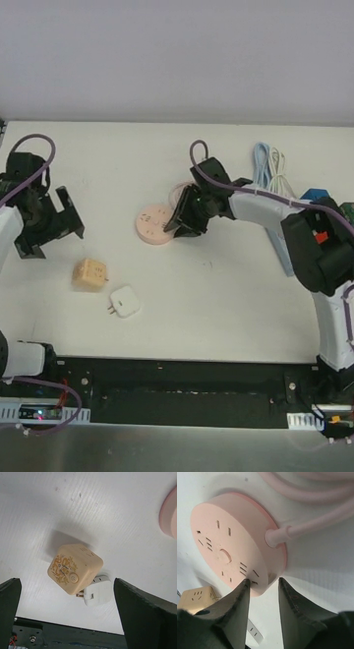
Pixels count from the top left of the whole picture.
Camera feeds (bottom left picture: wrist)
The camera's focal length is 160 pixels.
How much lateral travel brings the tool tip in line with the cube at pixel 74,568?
Should be 1.1 centimetres right.

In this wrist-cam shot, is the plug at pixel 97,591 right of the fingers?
Yep.

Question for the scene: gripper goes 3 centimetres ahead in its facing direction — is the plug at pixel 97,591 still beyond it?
Yep.

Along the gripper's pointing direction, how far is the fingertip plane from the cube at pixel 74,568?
Approx. 4.9 centimetres.

